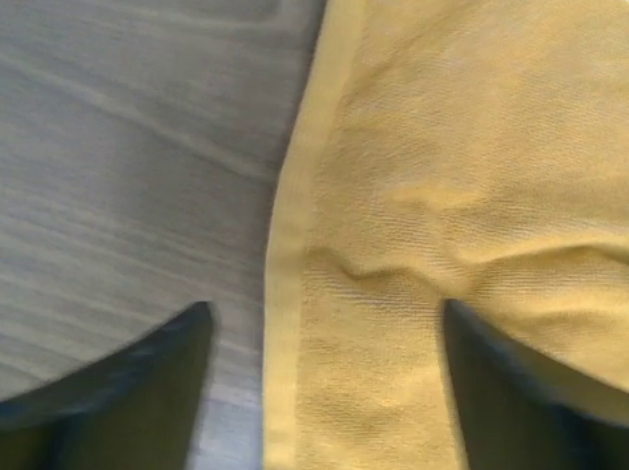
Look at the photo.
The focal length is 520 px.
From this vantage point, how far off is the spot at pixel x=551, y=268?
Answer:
19.7 cm, roughly.
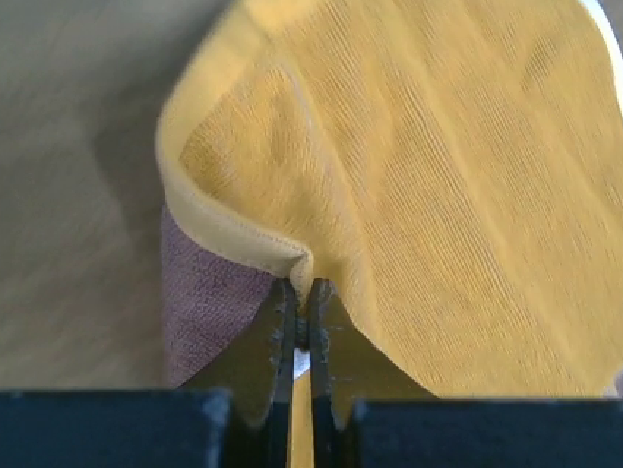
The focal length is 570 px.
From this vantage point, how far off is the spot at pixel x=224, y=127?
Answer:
17.0 cm, roughly.
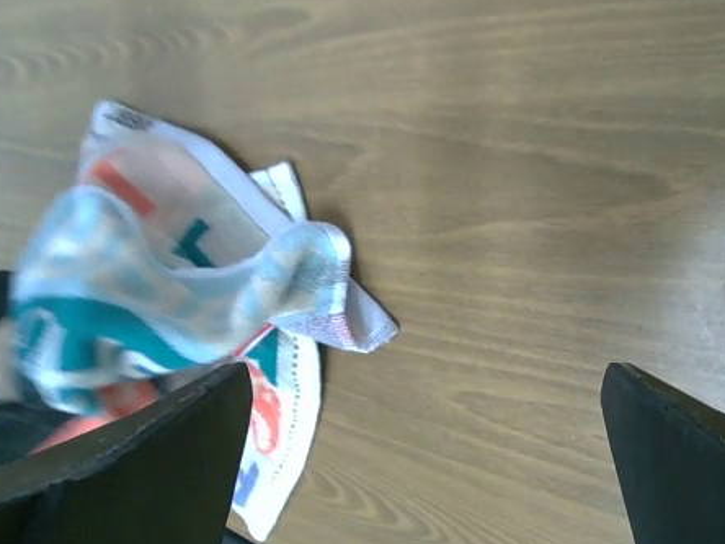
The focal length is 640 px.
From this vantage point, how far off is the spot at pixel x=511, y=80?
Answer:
23.8 cm, roughly.
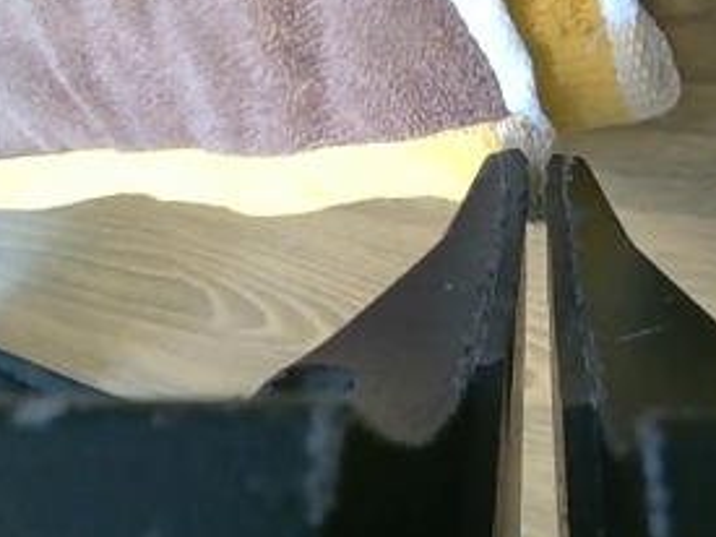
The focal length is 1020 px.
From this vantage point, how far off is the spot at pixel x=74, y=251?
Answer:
33.7 cm, roughly.
